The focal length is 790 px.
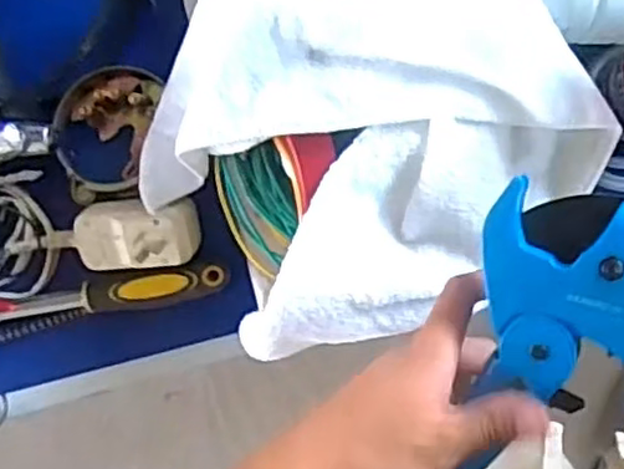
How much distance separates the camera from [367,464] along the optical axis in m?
0.351

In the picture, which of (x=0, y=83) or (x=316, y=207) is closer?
(x=316, y=207)

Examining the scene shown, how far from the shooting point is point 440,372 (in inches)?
14.83

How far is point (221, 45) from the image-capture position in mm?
508

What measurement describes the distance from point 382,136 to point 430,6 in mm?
84

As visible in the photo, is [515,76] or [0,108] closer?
[515,76]

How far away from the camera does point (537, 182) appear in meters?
0.525

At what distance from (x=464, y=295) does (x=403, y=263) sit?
0.115 metres

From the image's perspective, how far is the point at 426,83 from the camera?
1.590ft

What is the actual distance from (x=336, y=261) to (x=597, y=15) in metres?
0.246

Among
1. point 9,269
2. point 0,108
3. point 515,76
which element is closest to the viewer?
point 515,76

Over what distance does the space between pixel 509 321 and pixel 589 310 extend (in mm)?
38

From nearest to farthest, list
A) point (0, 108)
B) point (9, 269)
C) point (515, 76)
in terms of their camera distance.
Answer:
point (515, 76), point (0, 108), point (9, 269)

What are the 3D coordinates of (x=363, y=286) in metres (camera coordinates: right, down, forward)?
(0.033, 0.033, 0.496)

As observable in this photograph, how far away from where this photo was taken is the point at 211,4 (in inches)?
20.15

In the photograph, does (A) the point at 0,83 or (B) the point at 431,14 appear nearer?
(B) the point at 431,14

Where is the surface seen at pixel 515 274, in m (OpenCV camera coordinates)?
(0.096, 0.019, 0.364)

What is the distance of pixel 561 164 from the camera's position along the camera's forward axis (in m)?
0.513

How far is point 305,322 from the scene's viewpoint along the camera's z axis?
0.498 meters

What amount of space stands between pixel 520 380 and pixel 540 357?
0.014 metres

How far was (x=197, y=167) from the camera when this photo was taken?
1.849 feet

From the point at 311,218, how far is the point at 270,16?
125 millimetres

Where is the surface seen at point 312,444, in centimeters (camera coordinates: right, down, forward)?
(0.1, 9.4, 35.4)
